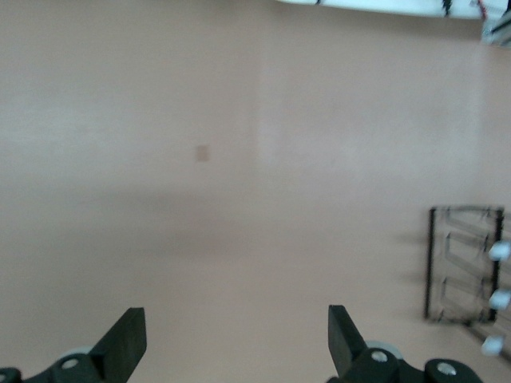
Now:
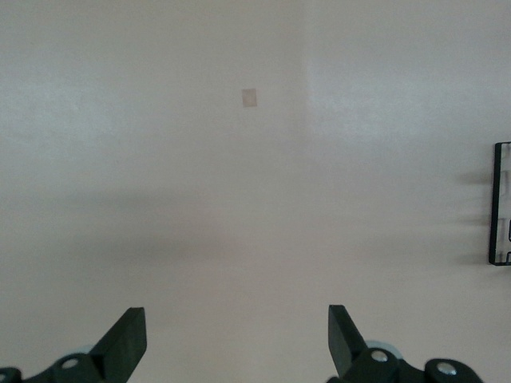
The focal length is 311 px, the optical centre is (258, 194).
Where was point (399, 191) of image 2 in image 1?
[339, 245]
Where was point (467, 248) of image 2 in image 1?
[404, 303]
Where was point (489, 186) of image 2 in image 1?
[424, 246]
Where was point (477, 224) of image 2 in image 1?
[413, 280]
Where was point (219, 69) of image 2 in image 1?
[177, 127]
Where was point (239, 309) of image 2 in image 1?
[186, 346]
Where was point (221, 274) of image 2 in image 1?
[170, 313]
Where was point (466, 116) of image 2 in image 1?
[403, 181]
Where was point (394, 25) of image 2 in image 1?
[337, 96]
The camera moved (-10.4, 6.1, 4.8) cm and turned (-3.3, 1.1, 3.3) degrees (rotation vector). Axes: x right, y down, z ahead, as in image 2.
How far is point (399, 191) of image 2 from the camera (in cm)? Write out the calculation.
In image 1: (339, 245)
Lens distortion: small
With the camera's turn undone = (339, 245) rotated by (3.3, -1.1, -3.3) degrees = (334, 222)
Disparity in x = 334 − 399 = -65 px
Pixels from centre = 334 − 258 = 76 px
Depth = (focal length × move right − pixels from centre × move ahead) ÷ disparity = (311 × (-10.4) − 76 × 4.8) ÷ (-65) = (-3234.4 − 364.8) ÷ (-65) = -3599.2 ÷ (-65) = 55.4 cm
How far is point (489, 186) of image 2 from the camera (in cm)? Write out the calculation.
In image 1: (424, 246)
Lens distortion: small
With the camera's turn undone = (424, 246) rotated by (3.3, -1.1, -3.3) degrees = (417, 218)
Disparity in x = 417 − 489 = -72 px
Pixels from centre = 417 − 258 = 159 px
Depth = (focal length × move right − pixels from centre × move ahead) ÷ disparity = (311 × (-10.4) − 159 × 4.8) ÷ (-72) = (-3234.4 − 763.2) ÷ (-72) = -3997.6 ÷ (-72) = 55.5 cm
